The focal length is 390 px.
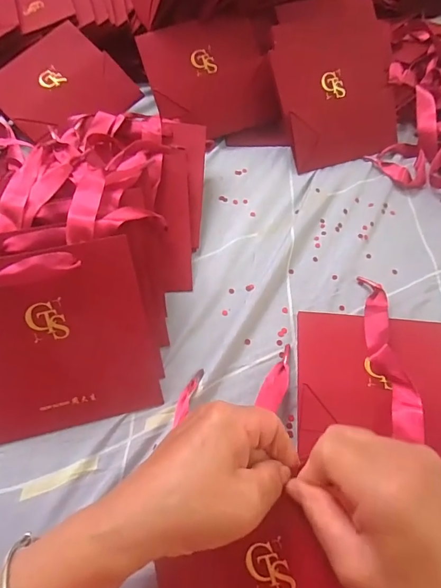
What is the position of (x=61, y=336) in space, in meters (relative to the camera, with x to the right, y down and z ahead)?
(-0.119, 0.031, 0.290)

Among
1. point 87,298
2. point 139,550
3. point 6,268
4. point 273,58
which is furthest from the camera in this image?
point 273,58

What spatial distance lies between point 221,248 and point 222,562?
0.868 feet

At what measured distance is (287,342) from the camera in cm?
34.8

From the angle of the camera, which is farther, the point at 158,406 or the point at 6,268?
the point at 158,406

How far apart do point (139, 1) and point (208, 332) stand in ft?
1.655

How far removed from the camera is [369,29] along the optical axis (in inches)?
19.69

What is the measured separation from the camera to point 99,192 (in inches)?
12.05

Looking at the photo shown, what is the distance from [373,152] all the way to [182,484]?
44.4 cm

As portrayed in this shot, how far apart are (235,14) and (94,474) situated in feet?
1.714

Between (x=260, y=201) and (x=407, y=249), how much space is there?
165 millimetres

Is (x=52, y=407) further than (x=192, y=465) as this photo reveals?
Yes

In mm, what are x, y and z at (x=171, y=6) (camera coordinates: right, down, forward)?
(-58, -342, 462)

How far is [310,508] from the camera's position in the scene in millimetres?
227

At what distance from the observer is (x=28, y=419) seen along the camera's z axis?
0.974 ft

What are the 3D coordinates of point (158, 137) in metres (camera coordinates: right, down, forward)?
(-0.064, -0.162, 0.404)

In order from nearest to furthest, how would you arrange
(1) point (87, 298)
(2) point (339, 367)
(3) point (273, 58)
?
1. (1) point (87, 298)
2. (2) point (339, 367)
3. (3) point (273, 58)

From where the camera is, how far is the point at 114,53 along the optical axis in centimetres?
51.0

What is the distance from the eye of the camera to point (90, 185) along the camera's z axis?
12.20 inches

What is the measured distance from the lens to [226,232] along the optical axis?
0.409m

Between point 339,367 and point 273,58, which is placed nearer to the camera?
point 339,367

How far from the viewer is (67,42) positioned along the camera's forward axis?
0.491 metres

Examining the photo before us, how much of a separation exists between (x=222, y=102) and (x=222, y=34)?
0.083 metres
